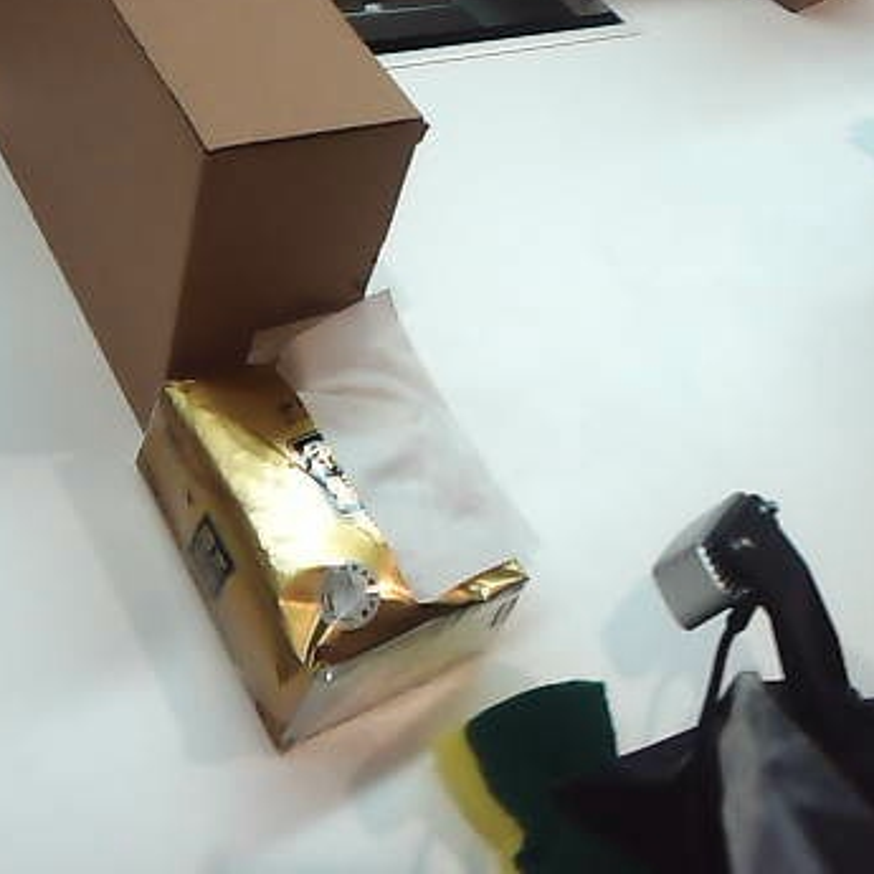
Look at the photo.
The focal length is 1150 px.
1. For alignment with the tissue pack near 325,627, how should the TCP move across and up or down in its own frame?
left by 3.3 cm / down by 22.6 cm
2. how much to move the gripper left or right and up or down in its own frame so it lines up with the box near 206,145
left by 7.2 cm / down by 7.1 cm
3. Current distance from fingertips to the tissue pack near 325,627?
32.2 cm
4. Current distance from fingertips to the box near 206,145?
30.9 cm
